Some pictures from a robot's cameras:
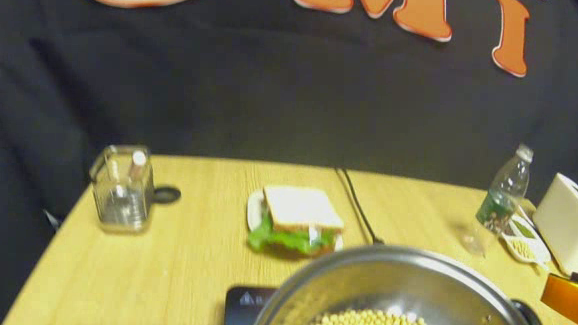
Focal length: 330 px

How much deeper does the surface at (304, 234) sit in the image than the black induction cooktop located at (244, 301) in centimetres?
Something like 15.0 cm.
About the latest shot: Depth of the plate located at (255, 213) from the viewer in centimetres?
The camera is 48.8 cm from the plate located at (255, 213).
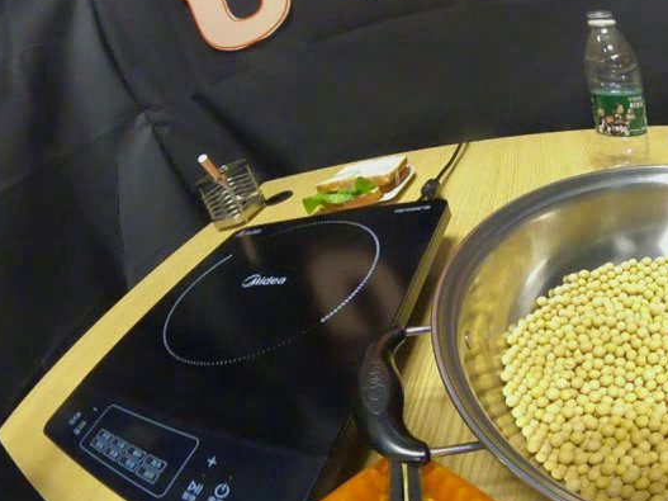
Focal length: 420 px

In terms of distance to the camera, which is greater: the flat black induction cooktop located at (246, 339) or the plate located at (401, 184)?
That would be the plate.
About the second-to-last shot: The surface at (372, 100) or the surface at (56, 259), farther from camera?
The surface at (372, 100) sits farther back.
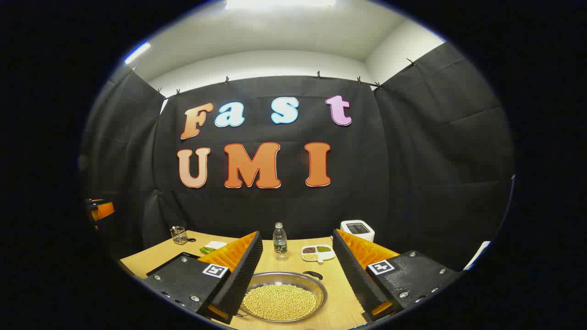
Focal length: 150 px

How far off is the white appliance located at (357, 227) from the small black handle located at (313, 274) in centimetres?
About 29.1 cm, straight-line.
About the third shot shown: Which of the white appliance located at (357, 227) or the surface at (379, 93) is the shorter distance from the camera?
The white appliance located at (357, 227) is nearer.
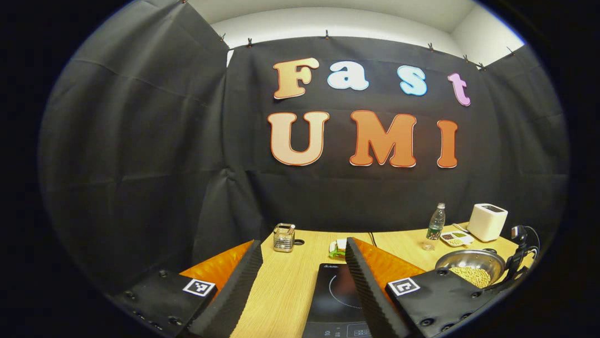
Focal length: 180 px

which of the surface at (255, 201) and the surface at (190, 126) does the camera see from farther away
The surface at (255, 201) is more distant.
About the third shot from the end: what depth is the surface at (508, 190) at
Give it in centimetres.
The depth is 45.7 cm.
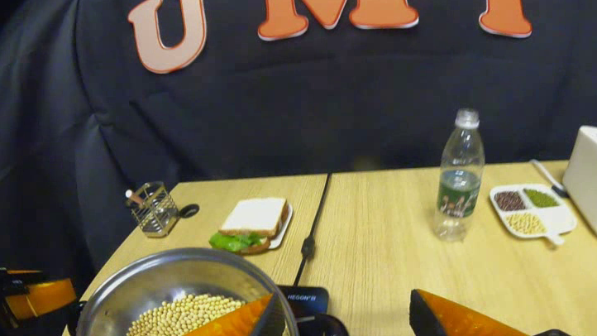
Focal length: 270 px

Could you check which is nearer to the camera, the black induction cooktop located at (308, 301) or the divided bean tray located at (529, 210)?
The black induction cooktop, by the look of it.
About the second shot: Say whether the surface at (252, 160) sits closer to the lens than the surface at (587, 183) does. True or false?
false
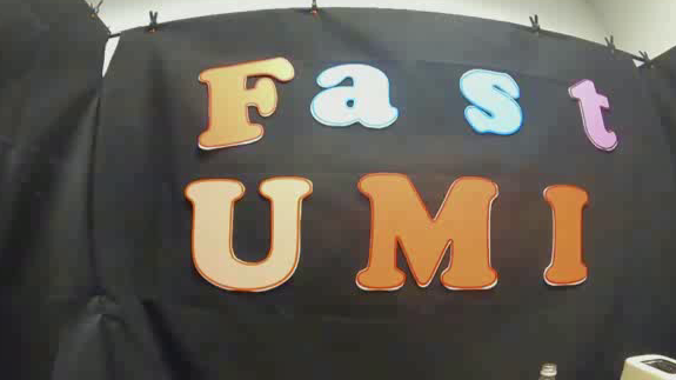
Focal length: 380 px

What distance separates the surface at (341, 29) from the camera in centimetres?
I'd estimate 128.3 cm.
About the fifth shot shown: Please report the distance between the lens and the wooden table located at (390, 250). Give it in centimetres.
Approximately 37.9 cm.
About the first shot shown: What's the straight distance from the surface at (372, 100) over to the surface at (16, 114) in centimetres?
About 82.6 cm.
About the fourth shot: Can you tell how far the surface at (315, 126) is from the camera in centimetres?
Looks like 98.2 cm.
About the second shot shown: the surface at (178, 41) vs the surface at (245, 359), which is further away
The surface at (178, 41).
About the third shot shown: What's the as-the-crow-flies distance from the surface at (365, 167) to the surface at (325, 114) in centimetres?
I get 55.7 cm.
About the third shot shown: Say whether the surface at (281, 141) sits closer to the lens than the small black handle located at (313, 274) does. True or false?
false
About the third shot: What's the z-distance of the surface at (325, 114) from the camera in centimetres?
Close to 106.6 cm.
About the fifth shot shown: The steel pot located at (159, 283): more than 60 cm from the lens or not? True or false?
false
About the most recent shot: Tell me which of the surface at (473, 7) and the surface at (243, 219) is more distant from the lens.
Looks like the surface at (473, 7).
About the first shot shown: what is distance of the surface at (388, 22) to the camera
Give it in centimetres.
57.2 cm or so.
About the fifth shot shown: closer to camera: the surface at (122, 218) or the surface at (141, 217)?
That would be the surface at (141, 217).
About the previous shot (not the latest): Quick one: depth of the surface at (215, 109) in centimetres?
It's about 70.1 cm away.
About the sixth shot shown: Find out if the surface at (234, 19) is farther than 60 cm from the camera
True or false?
true
